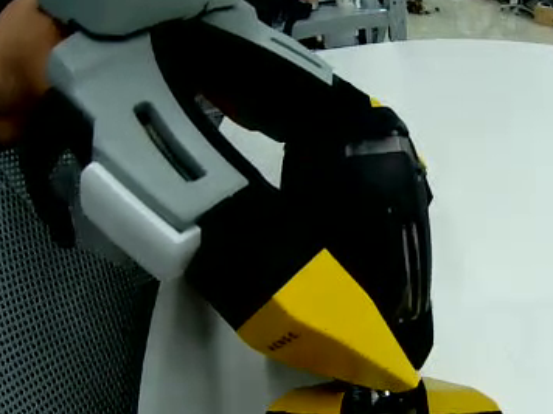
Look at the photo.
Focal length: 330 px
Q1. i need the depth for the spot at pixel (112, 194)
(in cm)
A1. It's 6.3 centimeters away.

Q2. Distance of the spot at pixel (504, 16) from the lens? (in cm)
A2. It's roughly 301.3 centimeters from the lens.

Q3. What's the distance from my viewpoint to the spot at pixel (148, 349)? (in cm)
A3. It's roughly 16.2 centimeters from the lens.

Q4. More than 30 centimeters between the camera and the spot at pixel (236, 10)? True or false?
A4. False.

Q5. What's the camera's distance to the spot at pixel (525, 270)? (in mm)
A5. 127 millimeters, roughly.

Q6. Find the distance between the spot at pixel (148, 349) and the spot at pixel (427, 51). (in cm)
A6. Close to 43.6 centimeters.

